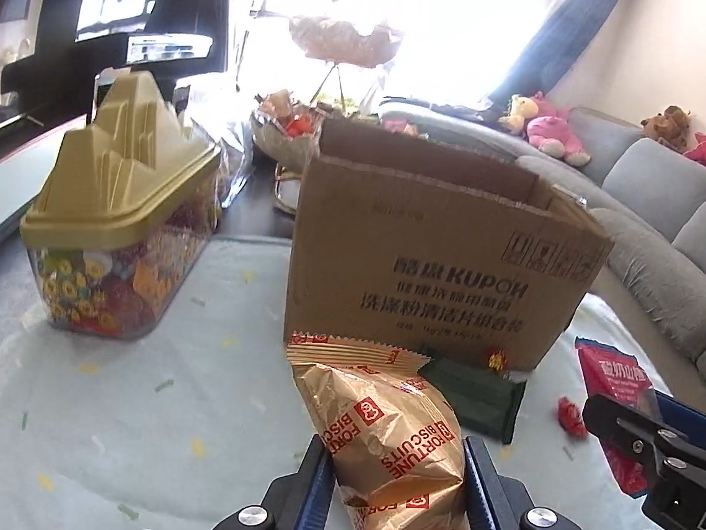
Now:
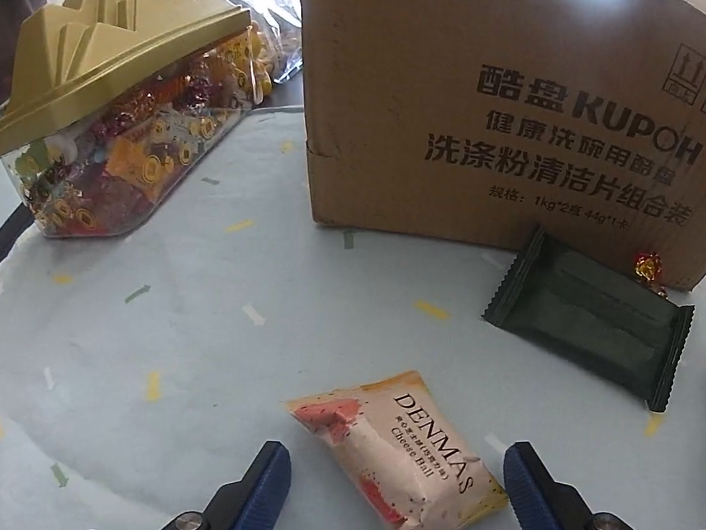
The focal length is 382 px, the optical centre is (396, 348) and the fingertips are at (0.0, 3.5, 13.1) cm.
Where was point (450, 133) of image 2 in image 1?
[376, 292]
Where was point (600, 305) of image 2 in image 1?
[466, 388]
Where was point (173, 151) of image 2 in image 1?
[171, 275]
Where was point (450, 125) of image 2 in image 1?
[376, 288]
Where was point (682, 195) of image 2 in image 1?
[516, 315]
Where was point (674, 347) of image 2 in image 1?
[514, 407]
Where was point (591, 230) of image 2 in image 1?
[458, 343]
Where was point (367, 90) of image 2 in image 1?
[330, 270]
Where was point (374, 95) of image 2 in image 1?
[333, 273]
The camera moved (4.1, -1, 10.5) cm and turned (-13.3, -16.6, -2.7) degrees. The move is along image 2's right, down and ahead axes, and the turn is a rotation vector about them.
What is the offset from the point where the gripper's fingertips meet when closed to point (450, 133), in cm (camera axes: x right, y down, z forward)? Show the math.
Same point in image 1: (376, 292)
Lens distortion: too large to triangulate
Estimated depth ≈ 13.1 cm
Right of the camera ≈ 2.1 cm
Down from the camera ≈ -8.4 cm
From the fingertips = (right, down, depth) - fingertips = (2.1, -8.4, 13.1) - (0.0, 3.5, 13.1) = (2.1, -11.9, 0.0) cm
Would closing now pinch that exact spot? no
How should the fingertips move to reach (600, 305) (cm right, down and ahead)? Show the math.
Same point in image 1: (466, 388)
Lens distortion: too large to triangulate
Estimated depth ≈ 14.6 cm
Right of the camera ≈ 8.8 cm
Down from the camera ≈ -1.8 cm
From the fingertips = (right, down, depth) - fingertips = (8.8, -1.8, 14.6) - (0.0, 3.5, 13.1) = (8.8, -5.3, 1.5) cm
Would closing now pinch that exact spot? no
